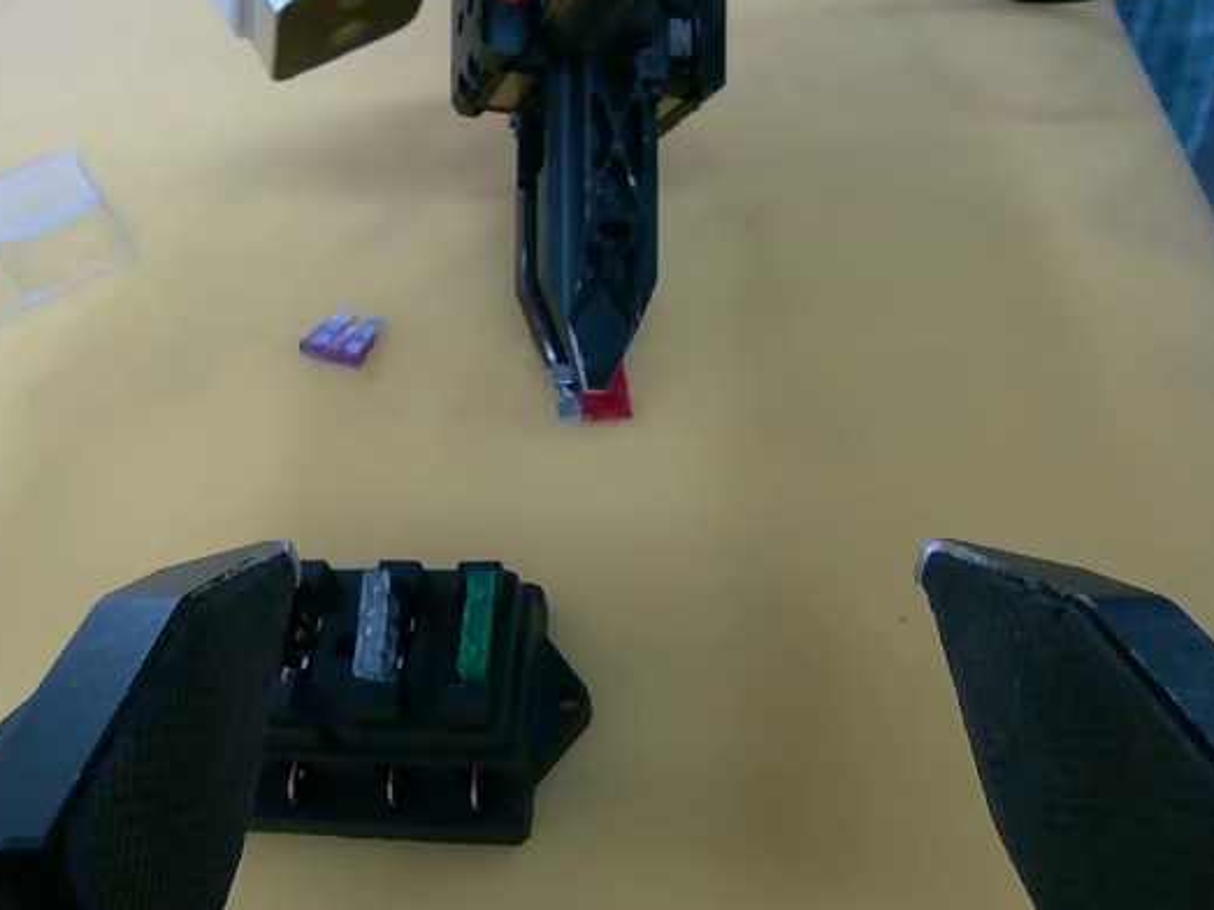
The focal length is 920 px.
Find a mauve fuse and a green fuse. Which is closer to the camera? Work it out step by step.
Mauve fuse: at (344, 344), depth ~ 24.6 cm
Green fuse: at (479, 620), depth ~ 15.9 cm
Comparison: 15.9 < 24.6
Closer: green fuse
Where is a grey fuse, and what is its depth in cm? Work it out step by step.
Pixel: (381, 625)
Edges: (374, 684), (378, 570)
Span in the image = sqrt((378 - 374)**2 + (684 - 570)**2) = 114 px
Physical span ~ 2.1 cm
Depth = focal length * physical span / span in the image = 920 * 2.1 / 114 = 16.9 cm
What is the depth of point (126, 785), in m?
0.063
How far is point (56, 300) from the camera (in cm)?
28.0
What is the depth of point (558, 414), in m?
0.228
